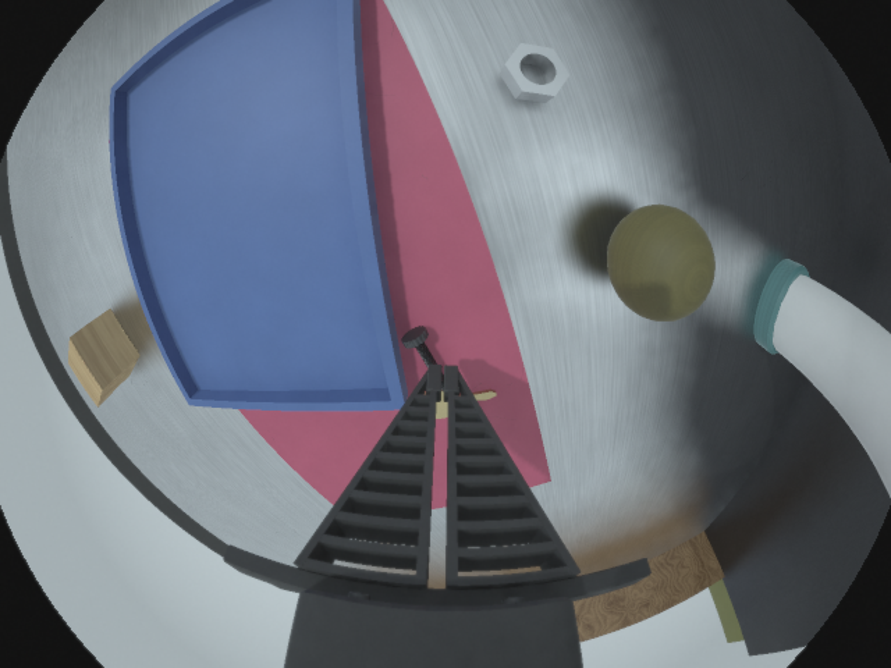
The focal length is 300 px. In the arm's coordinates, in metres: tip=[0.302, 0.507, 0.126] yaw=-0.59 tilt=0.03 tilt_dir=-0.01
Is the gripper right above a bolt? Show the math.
Bolt: at (418, 340)
Going straight down, the gripper lands at: (442, 341)
Error right in the picture ≈ -0.013 m
Error up in the picture ≈ 0.008 m
Picture right, in the arm's axes = (cos(yaw), sin(yaw)) = (cos(-0.59), sin(-0.59)) = (0.831, -0.556)
Picture up, in the arm's axes = (-sin(yaw), cos(yaw)) = (0.556, 0.831)
Move = error right × picture right + error up × picture up = -0.013 × (0.831, -0.556) + 0.008 × (0.556, 0.831) = (-0.006, 0.014) m
New position = tip + move = (0.302, 0.507) + (-0.006, 0.014) = (0.296, 0.521) m
Length of the move = √((-0.006)² + 0.014²) = 0.015 m
Lined up (within 0.02 m)? 0.015 < 0.02, so yes
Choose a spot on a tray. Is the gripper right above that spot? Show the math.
Tray: at (258, 209)
Going straight down, the gripper lands at: (442, 341)
Error right in the picture ≈ -0.097 m
Error up in the picture ≈ 0.077 m
Picture right, in the arm's axes = (cos(yaw), sin(yaw)) = (cos(-0.59), sin(-0.59)) = (0.831, -0.556)
Picture up, in the arm's axes = (-sin(yaw), cos(yaw)) = (0.556, 0.831)
Move = error right × picture right + error up × picture up = -0.097 × (0.831, -0.556) + 0.077 × (0.556, 0.831) = (-0.038, 0.118) m
New position = tip + move = (0.302, 0.507) + (-0.038, 0.118) = (0.264, 0.625) m
Length of the move = √((-0.038)² + 0.118²) = 0.124 m
Lined up (within 0.02 m)? 0.124 ≥ 0.02, so no
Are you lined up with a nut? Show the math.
Nut: at (543, 63)
Going straight down, the gripper lands at: (442, 341)
Error right in the picture ≈ 0.042 m
Error up in the picture ≈ 0.148 m
Picture right, in the arm's axes = (cos(yaw), sin(yaw)) = (cos(-0.59), sin(-0.59)) = (0.831, -0.556)
Picture up, in the arm's axes = (-sin(yaw), cos(yaw)) = (0.556, 0.831)
Move = error right × picture right + error up × picture up = 0.042 × (0.831, -0.556) + 0.148 × (0.556, 0.831) = (0.117, 0.100) m
New position = tip + move = (0.302, 0.507) + (0.117, 0.100) = (0.419, 0.607) m
Length of the move = √(0.117² + 0.100²) = 0.154 m
Lined up (within 0.02 m)? 0.154 ≥ 0.02, so no
